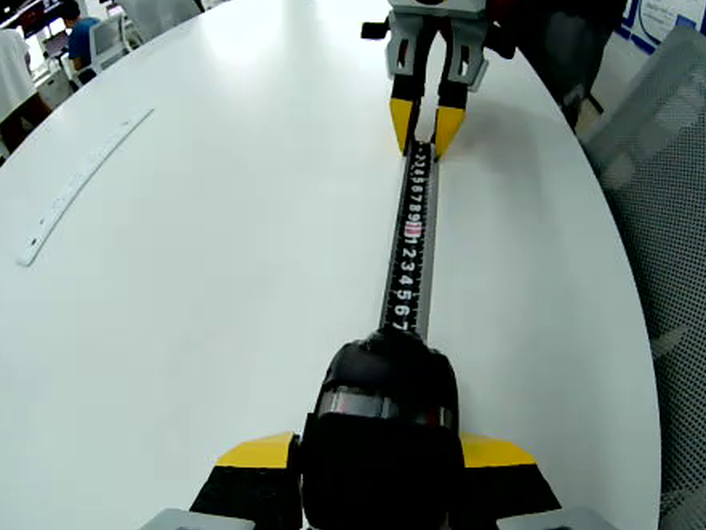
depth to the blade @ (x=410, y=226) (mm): 236
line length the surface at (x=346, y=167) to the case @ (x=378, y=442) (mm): 243
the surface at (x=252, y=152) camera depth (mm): 312
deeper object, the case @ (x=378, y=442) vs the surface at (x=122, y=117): surface at (x=122, y=117)
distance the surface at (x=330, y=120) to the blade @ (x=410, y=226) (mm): 171
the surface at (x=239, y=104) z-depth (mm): 384
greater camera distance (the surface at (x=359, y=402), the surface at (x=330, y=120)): surface at (x=330, y=120)
